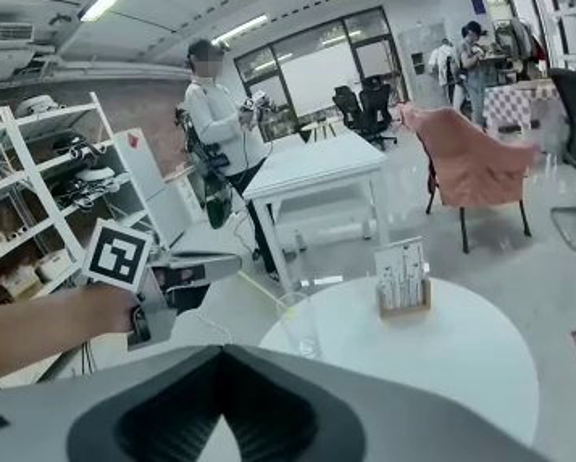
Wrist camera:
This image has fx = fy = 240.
dist pixel <142, 141> to the holder @ <404, 278>?
Answer: 2.71 m
Pick the farther one: the holder @ <404, 278> or pixel <228, 298>.
Answer: pixel <228, 298>
What's the distance from my viewpoint to pixel <229, 233>?
Answer: 2.30 m
Measure pixel <289, 78> to pixel <7, 254>, straight line.
Answer: 4.66 m
Need depth of pixel <7, 254> from the camera.
Answer: 1.05 m
Find the depth of pixel <142, 141>.
Answer: 2.22 m
